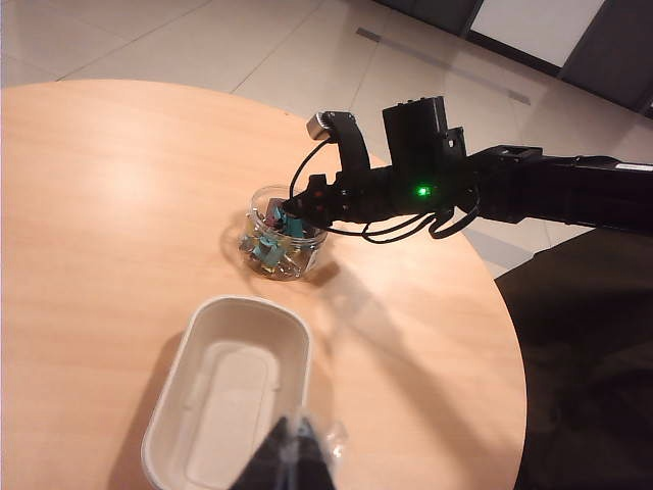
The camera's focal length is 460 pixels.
- What's the left-right separation from the fingertips to the tray seen at (x=230, y=399) (cm)?
- Left by 8.8 cm.
- Do you need to move left to be aligned with the jar seen at (x=283, y=242)?
- Yes.
- What's the approach distance from the fingertips to the tray seen at (x=230, y=399) (cm)?
- 23.4 cm.
- How far into the scene is the jar seen at (x=283, y=242), counting from the camera (cm)?
- 51.2 cm.
